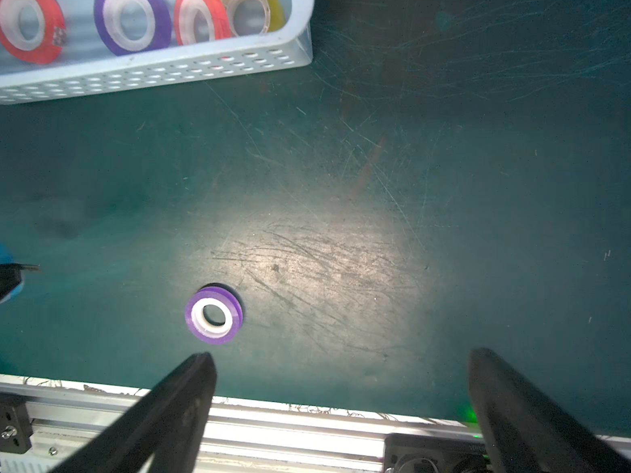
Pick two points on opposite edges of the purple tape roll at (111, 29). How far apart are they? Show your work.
Actual span ≈ 5.9 cm
Opposite edges: (95, 21), (171, 21)
Apparent span = 171 − 95 = 76 px
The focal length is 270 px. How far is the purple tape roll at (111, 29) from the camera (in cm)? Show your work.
Distance = focal length × actual span ÷ apparent span = 270 × 5.9 ÷ 76 = 21.0 cm
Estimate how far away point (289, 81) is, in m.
0.213
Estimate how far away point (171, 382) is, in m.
0.077
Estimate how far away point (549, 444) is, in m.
0.063
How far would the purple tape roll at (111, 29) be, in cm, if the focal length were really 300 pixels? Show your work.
Distance = focal length × actual span ÷ apparent span = 300 × 5.9 ÷ 76 = 23.3 cm
